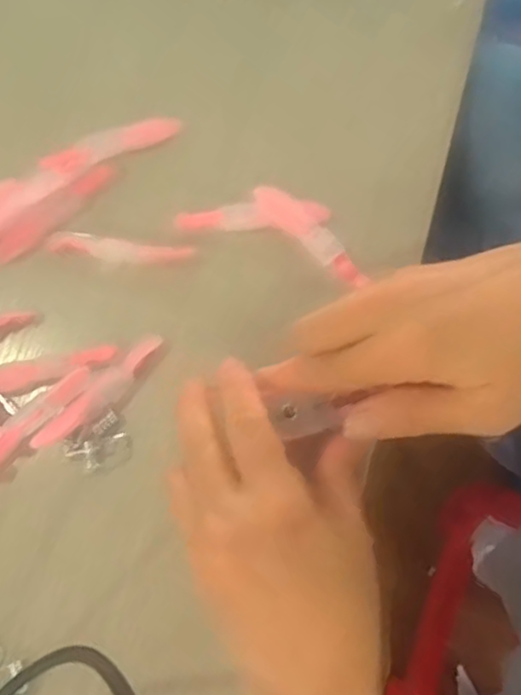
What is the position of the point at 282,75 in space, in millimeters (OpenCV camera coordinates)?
(13, -156, 371)

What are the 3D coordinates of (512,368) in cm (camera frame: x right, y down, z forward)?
(9.3, 0.8, 23.7)

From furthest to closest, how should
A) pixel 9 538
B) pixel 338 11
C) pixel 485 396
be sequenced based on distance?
pixel 338 11, pixel 9 538, pixel 485 396

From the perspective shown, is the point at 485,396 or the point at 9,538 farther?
the point at 9,538

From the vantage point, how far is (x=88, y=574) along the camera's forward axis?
308 millimetres

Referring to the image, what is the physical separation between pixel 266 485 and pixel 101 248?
0.16 meters

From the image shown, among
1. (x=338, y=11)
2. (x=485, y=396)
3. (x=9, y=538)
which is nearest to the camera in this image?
(x=485, y=396)

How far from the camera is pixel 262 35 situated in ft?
1.23

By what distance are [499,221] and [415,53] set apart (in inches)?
4.11

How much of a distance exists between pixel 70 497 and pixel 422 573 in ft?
2.61

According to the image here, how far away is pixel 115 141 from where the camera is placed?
356 millimetres

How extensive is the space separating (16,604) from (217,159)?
0.817 feet

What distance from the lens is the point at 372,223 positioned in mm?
331

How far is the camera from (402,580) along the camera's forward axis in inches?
38.35

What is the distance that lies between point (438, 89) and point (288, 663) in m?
0.29

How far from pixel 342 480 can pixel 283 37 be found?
255 mm

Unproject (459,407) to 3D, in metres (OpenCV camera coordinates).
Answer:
(0.076, 0.023, 0.245)

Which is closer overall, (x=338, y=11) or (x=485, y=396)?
(x=485, y=396)

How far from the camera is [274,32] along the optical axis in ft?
1.22

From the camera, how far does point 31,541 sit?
31.5 centimetres

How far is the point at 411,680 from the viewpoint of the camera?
2.845 feet

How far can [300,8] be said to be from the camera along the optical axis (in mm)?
371
